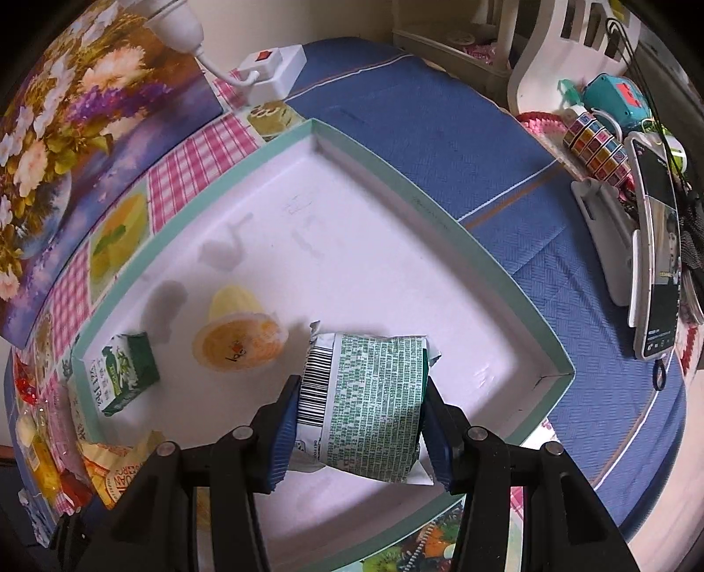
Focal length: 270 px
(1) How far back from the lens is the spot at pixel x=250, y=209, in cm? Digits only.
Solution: 17.3
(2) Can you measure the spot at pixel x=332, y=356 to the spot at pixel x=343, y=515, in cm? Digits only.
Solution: 9.6
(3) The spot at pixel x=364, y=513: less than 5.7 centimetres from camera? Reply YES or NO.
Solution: NO
